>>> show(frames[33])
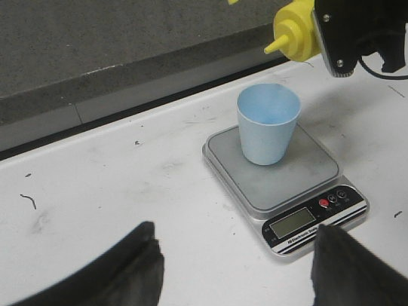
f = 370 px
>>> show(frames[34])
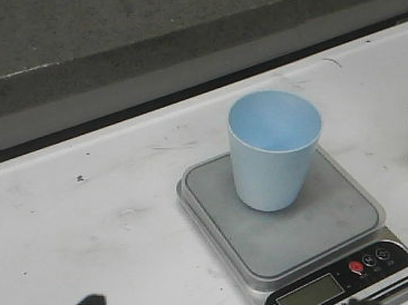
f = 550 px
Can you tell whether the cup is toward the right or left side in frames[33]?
right
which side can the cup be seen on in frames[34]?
right
